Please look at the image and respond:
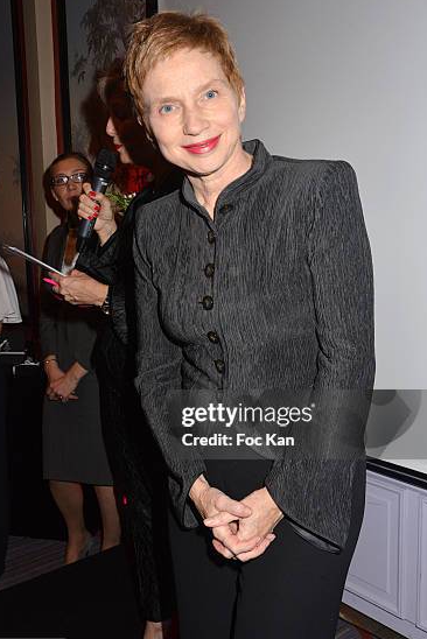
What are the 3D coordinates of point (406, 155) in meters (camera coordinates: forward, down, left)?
(1.87, -0.47, -0.56)

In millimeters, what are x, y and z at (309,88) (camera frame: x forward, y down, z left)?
(2183, -776, -323)

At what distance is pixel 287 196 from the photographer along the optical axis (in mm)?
1060

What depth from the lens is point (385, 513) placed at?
2.10m

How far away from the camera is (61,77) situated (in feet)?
11.7

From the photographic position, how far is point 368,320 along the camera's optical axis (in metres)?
1.03

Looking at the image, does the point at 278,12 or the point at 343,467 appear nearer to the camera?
the point at 343,467

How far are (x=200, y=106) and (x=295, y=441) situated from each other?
0.57 meters

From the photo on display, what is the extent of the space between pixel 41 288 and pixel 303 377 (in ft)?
7.11

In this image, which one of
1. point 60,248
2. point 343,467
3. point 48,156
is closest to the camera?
point 343,467

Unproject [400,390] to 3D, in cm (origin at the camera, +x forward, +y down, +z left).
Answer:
(200, 22, -57)

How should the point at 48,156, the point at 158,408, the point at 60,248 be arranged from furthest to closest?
the point at 48,156, the point at 60,248, the point at 158,408

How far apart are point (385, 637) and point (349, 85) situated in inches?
69.5

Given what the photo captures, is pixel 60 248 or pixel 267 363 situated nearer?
pixel 267 363

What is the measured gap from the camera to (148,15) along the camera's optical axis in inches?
121

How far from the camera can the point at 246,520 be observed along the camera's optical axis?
105cm

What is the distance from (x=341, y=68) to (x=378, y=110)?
21 centimetres

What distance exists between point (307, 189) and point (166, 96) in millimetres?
276

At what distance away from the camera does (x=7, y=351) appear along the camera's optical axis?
3579 mm

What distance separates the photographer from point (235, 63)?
3.65 feet

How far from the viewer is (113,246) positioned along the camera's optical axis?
1.88 m

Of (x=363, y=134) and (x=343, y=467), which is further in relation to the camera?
(x=363, y=134)

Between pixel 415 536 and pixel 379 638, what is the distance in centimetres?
41
